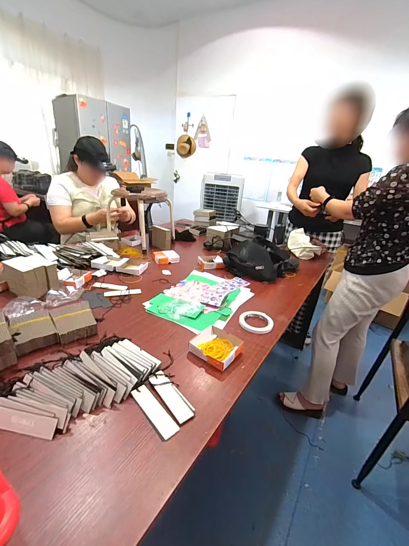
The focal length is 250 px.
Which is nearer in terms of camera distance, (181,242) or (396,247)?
(396,247)

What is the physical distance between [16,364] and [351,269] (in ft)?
4.23

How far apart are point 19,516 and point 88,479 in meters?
0.09

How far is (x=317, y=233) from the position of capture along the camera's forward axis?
1.57m

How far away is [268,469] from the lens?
108.0 cm

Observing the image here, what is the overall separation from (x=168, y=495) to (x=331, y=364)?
112.6 centimetres

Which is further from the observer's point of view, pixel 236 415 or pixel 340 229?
pixel 340 229

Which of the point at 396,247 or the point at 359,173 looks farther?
the point at 359,173

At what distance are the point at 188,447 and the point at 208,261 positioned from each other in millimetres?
894

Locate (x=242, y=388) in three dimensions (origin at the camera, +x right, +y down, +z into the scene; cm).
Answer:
(8.6, 26.0, 55.8)

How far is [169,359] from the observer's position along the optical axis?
0.62m

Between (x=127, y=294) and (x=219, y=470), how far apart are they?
0.86m

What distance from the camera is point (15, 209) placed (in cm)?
201.8

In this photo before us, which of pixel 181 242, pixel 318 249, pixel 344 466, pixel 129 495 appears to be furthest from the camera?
pixel 181 242

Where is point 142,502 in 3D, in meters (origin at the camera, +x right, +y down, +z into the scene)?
(-0.090, 0.333, 0.361)

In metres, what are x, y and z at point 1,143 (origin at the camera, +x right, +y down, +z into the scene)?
(-1.592, -1.014, 1.949)

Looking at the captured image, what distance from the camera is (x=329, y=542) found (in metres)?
0.88

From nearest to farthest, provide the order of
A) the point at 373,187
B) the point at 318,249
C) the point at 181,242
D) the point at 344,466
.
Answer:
the point at 373,187, the point at 344,466, the point at 318,249, the point at 181,242

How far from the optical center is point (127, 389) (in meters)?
0.51

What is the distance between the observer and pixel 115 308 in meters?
0.81

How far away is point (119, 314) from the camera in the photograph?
78.0 cm

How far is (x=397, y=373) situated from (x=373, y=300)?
30.8 cm

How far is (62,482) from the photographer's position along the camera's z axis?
0.38 m
